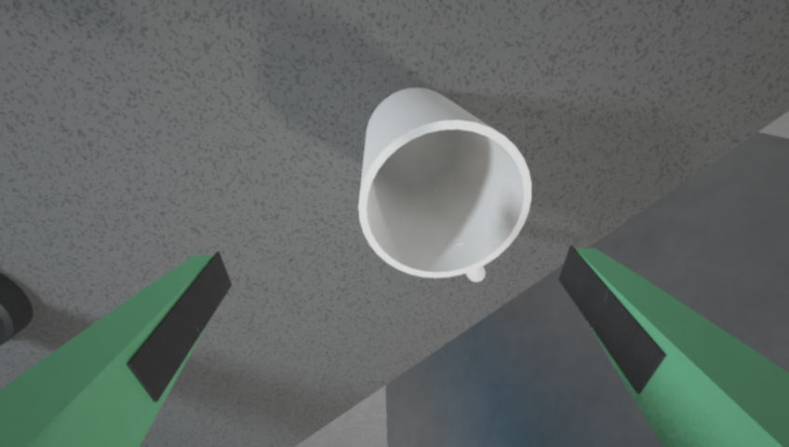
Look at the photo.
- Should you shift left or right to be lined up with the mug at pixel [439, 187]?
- right
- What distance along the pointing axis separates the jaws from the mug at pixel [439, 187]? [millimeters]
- 134 mm
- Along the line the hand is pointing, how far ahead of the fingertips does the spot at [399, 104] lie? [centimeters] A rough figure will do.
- 11 cm
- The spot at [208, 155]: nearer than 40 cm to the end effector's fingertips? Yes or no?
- yes
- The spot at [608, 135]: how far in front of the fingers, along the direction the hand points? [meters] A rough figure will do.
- 0.16 m
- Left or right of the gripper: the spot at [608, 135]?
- right
